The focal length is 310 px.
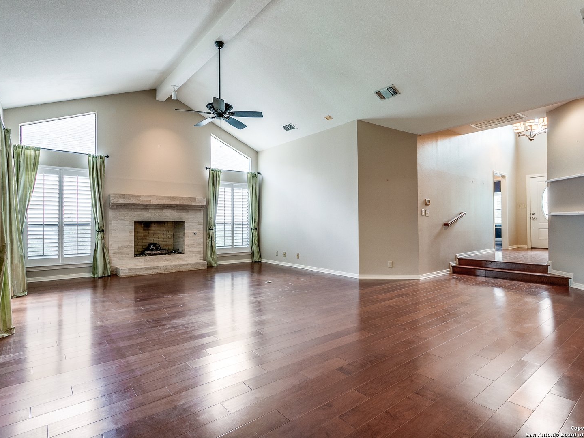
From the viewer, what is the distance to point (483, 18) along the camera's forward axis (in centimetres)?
351

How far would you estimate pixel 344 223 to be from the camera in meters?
6.40

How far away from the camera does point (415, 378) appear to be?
2.21m

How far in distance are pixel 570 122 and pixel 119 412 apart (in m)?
7.44

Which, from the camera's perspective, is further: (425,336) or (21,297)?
(21,297)

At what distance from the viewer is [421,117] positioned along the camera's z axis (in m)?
5.61

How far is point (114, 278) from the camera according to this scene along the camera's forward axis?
6.21m

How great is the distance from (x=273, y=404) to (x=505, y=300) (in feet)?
13.5

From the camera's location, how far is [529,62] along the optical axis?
3.91 meters

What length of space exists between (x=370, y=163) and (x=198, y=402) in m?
5.29

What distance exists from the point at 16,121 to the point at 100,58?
8.41 feet

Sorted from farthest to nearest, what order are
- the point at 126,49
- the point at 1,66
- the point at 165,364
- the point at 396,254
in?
the point at 396,254 > the point at 126,49 > the point at 1,66 > the point at 165,364

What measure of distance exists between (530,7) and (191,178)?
22.5ft

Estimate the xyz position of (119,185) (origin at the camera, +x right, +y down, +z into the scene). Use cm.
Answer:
(-384, -75, 680)

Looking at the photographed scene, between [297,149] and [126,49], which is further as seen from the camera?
[297,149]

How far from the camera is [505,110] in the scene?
5.09 metres

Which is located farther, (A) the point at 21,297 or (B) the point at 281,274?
(B) the point at 281,274

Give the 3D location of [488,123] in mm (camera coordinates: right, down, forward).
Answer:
(4093, -1985, 6569)

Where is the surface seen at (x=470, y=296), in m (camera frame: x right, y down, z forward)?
(2.68, 1.17, 4.73)

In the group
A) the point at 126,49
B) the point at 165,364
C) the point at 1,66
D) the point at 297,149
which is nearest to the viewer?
the point at 165,364

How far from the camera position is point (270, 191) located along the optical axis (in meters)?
8.59

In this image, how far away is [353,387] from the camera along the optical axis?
2079 mm

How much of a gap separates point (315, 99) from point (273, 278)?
11.8ft
